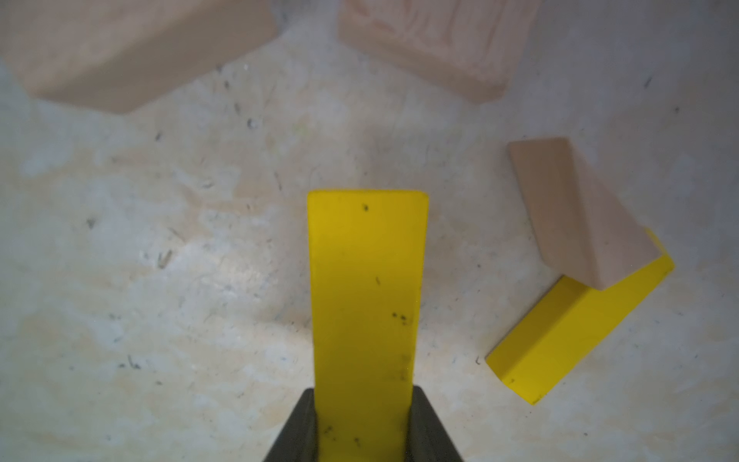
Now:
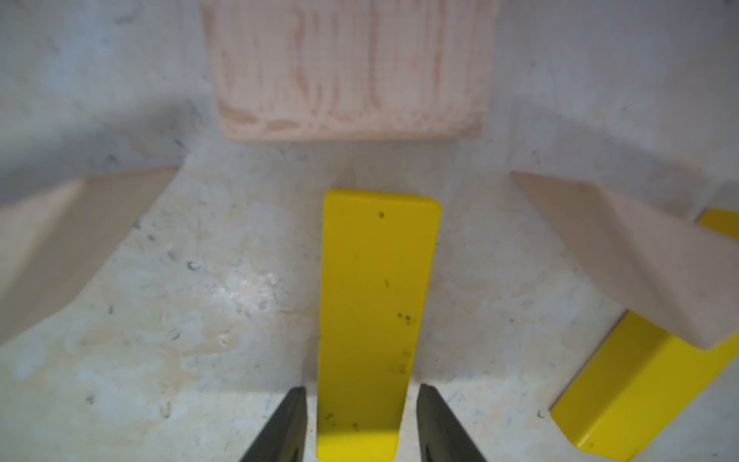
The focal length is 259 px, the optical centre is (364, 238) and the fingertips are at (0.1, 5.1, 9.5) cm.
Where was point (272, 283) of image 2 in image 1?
[312, 166]
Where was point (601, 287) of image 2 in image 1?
[544, 255]
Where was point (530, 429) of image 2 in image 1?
[468, 374]
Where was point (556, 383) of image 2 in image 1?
[495, 334]
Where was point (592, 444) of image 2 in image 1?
[513, 379]
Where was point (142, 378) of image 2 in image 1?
[156, 217]
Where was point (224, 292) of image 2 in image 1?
[268, 159]
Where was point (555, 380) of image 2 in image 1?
[495, 331]
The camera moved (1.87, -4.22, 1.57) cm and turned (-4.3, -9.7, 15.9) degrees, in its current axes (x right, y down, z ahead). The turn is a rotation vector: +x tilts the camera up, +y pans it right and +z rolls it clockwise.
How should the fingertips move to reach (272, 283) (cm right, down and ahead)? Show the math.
Same point in image 1: (312, 166)
Lens distortion: small
With the camera's turn undone = (312, 166) rotated by (4.3, 9.7, -15.9) degrees = (335, 158)
Parallax in y = 158 - 283 = -125 px
Pixels from centre = 158 - 238 = -80 px
Depth = (focal length * move down - pixels from centre * move ahead) / parallax = (259 * (-4.22) - (-80) * 1.57) / (-125) = (-1092.98 - (-125.6)) / (-125) = -967.38 / (-125) = 7.7 cm
Right of the camera = (x - centre x) * depth / focal length = (272 - 364) * 7.7 / 259 = -2.7 cm
Down from the camera = (y - centre y) * depth / focal length = (283 - 238) * 7.7 / 259 = 1.3 cm
From the fingertips = (right, down, depth) - fingertips = (-2.7, 1.3, 7.7) - (0.1, 5.1, 9.5) = (-2.8, -3.8, -1.8) cm
Would closing now pinch that exact spot? no
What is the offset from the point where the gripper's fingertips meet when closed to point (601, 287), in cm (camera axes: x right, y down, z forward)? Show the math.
Same point in image 1: (544, 255)
Lens distortion: small
With the camera's turn undone = (544, 255) rotated by (4.3, 9.7, -15.9) degrees = (614, 172)
Parallax in y = 172 - 287 = -115 px
Pixels from centre = 172 - 238 = -66 px
Depth = (focal length * move down - pixels from centre * move ahead) / parallax = (259 * (-4.22) - (-66) * 1.57) / (-115) = (-1092.98 - (-103.62)) / (-115) = -989.36 / (-115) = 8.6 cm
Right of the camera = (x - centre x) * depth / focal length = (601 - 364) * 8.6 / 259 = 7.9 cm
Down from the camera = (y - centre y) * depth / focal length = (287 - 238) * 8.6 / 259 = 1.6 cm
From the fingertips = (right, down, depth) - fingertips = (7.9, 1.6, 8.6) - (0.1, 5.1, 9.5) = (7.8, -3.5, -0.9) cm
Would closing now pinch that exact spot? no
